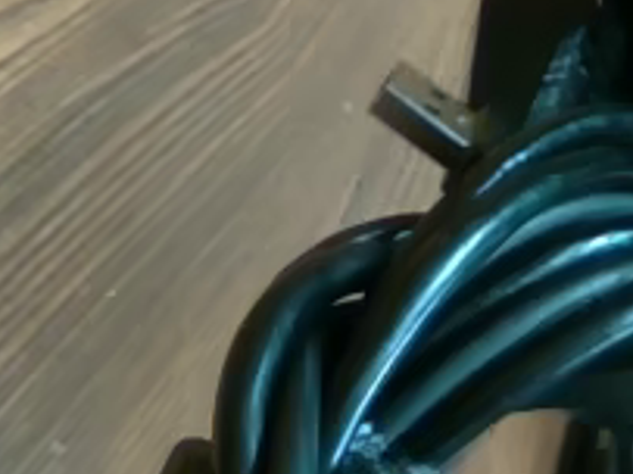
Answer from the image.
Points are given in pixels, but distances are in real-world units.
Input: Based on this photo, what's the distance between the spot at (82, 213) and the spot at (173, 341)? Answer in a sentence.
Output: The spot at (173, 341) lies at a distance from the spot at (82, 213) of about 4.6cm.
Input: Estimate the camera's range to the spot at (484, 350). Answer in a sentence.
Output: From the viewpoint of this photo, the spot at (484, 350) is 10.9cm away.
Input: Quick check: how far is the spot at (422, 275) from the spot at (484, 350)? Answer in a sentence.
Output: The direct distance between the spot at (422, 275) and the spot at (484, 350) works out to 1.2cm.
